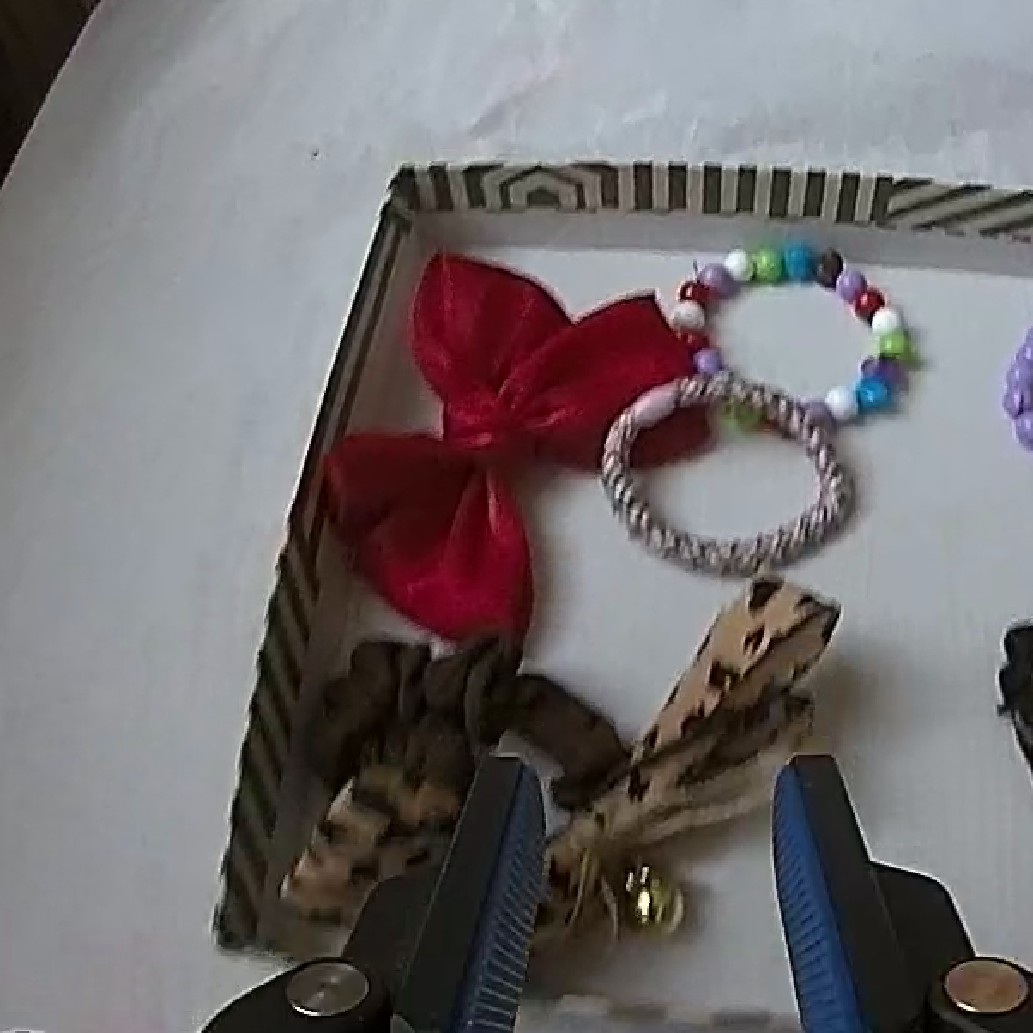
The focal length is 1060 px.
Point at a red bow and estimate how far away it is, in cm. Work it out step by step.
Location: (522, 376)
Opposite edges: (384, 596), (562, 309)
Size in the image = sqrt((562 - 384)^2 + (596 - 309)^2) = 338 px
Real size ≈ 9.2 cm
Depth = focal length * real size / size in the image = 1060 * 9.2 / 338 = 28.9 cm
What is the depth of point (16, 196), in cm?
34.2
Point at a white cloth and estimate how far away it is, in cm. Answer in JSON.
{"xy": [941, 4], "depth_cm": 35.3}
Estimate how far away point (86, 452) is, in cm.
28.9
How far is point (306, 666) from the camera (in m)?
0.239
